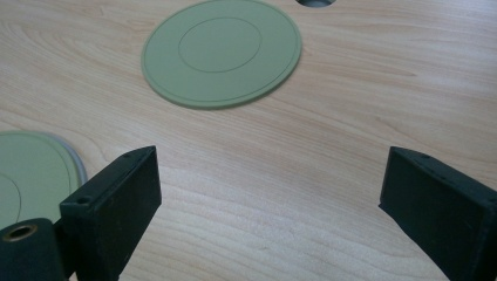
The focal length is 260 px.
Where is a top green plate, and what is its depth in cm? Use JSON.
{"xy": [222, 54], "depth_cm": 25.3}
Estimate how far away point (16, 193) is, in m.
0.179
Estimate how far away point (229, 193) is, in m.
0.181
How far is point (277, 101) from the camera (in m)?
0.219
